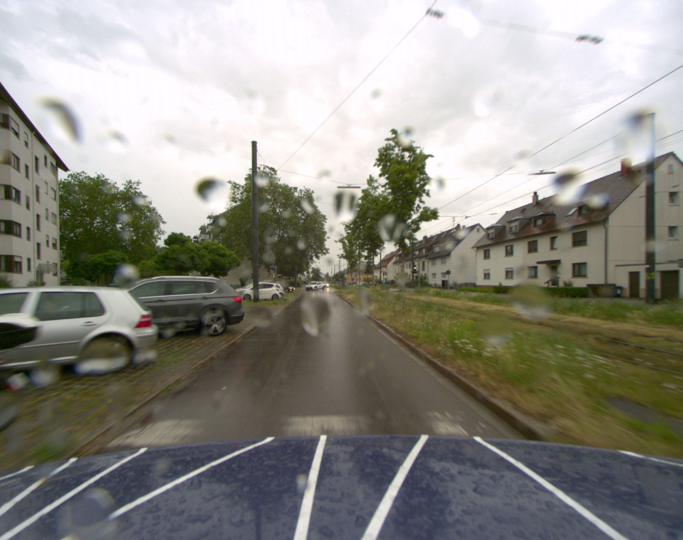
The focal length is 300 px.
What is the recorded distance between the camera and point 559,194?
119 feet

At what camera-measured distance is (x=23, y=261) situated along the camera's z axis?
2367cm

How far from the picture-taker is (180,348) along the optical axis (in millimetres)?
7136

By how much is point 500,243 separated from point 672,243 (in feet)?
50.4

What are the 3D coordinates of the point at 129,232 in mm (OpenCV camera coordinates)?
(-35289, -6118, 47743)

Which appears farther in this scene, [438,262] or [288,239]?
[438,262]

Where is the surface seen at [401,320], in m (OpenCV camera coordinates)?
(1.90, 1.67, 9.83)

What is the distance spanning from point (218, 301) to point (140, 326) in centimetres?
319

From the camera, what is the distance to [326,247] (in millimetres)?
53123

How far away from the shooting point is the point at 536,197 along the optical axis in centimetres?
3970

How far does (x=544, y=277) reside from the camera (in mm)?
32349

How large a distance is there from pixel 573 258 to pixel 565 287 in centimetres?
528

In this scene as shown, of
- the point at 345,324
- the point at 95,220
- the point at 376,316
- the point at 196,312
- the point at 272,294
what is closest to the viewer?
the point at 196,312

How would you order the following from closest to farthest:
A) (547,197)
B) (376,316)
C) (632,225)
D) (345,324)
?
(345,324) < (376,316) < (632,225) < (547,197)

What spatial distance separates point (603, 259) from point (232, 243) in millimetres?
47997

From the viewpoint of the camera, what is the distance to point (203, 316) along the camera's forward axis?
310 inches

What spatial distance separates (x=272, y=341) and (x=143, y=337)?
3631mm

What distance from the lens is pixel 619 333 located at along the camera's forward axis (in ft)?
29.2

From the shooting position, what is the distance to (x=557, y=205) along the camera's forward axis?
34.5 metres

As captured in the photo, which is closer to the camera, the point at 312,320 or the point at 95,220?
the point at 312,320

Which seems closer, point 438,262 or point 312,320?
point 312,320

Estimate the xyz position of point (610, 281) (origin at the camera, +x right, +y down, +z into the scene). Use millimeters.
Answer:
(21435, 1034, 25409)

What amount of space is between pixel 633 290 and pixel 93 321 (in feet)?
107
